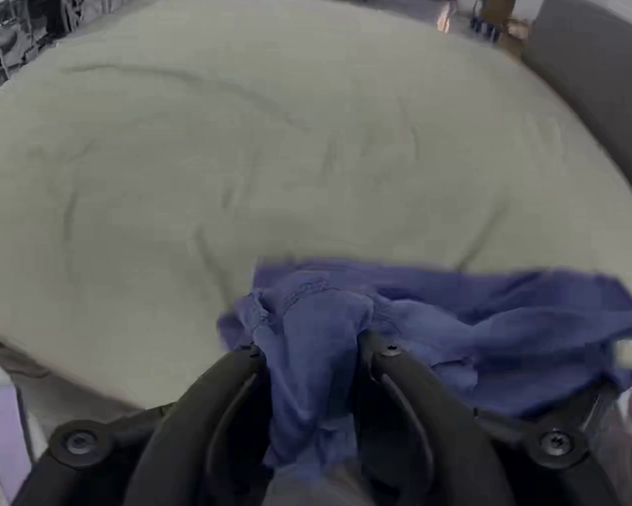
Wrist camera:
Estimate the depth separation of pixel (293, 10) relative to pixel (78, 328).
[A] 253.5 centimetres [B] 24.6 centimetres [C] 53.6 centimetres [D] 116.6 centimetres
[C]
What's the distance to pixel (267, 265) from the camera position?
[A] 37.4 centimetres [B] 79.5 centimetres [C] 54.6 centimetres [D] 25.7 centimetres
[D]
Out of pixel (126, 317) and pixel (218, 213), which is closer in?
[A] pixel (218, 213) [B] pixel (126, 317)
[B]
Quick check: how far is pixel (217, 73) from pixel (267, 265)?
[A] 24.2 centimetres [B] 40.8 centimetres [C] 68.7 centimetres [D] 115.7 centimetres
[B]
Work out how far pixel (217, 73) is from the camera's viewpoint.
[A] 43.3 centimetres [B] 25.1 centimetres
[A]
